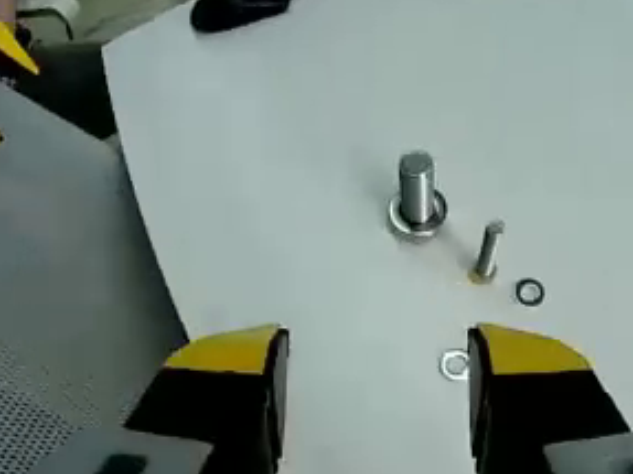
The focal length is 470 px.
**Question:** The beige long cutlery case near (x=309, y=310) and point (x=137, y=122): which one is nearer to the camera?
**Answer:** not visible

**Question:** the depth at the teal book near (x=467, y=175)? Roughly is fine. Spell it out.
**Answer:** not in frame

